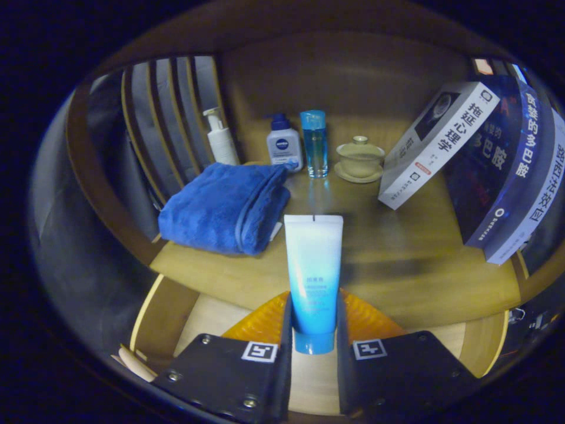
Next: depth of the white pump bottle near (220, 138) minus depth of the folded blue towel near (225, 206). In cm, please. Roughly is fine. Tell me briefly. 11 centimetres more distance.
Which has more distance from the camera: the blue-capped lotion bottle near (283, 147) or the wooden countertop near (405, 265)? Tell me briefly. The blue-capped lotion bottle, I'd say.
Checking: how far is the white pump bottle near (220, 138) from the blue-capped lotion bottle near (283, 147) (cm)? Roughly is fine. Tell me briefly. Estimated: 12 centimetres.
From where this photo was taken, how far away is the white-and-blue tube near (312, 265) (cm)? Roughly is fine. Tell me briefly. Roughly 12 centimetres.
